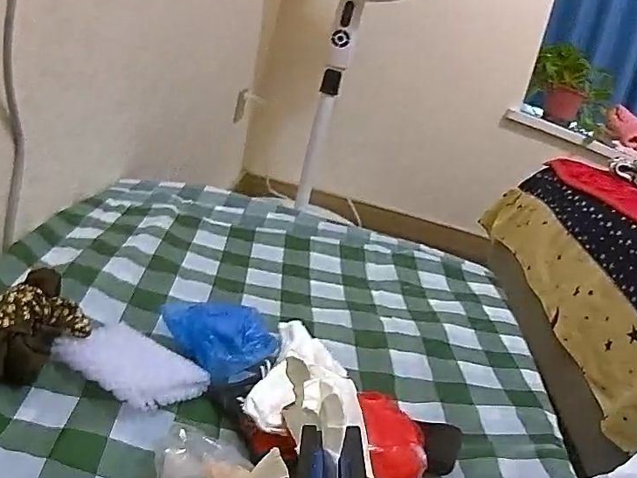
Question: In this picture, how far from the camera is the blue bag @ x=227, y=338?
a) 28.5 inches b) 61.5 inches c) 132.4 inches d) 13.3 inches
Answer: d) 13.3 inches

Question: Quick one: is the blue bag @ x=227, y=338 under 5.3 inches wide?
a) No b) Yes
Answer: b) Yes

